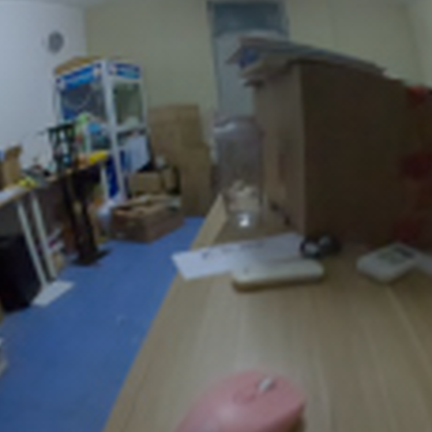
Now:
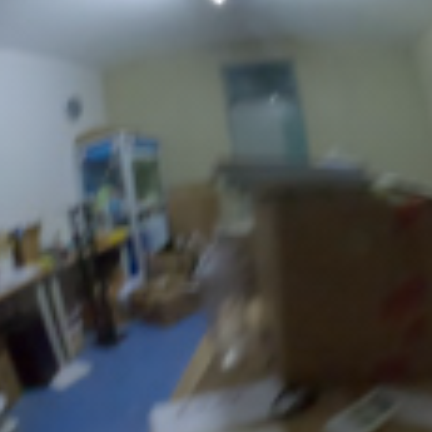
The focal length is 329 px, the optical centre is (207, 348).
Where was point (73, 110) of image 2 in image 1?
[53, 43]
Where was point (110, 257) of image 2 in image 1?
[91, 176]
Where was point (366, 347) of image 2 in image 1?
[384, 203]
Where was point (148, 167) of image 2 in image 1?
[129, 91]
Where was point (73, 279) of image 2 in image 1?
[52, 201]
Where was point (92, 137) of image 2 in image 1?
[72, 66]
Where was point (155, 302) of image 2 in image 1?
[137, 216]
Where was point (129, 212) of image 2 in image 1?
[110, 134]
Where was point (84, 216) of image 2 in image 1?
[65, 136]
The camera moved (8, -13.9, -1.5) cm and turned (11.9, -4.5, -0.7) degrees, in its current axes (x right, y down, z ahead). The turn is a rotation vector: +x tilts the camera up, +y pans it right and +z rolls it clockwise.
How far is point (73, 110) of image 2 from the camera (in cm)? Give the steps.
Same point in image 1: (53, 43)
Lens distortion: too large to triangulate
Depth ≈ 272.9 cm
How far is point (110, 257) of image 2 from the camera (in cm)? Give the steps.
Same point in image 1: (91, 176)
Lens distortion: too large to triangulate
Depth ≈ 304.5 cm
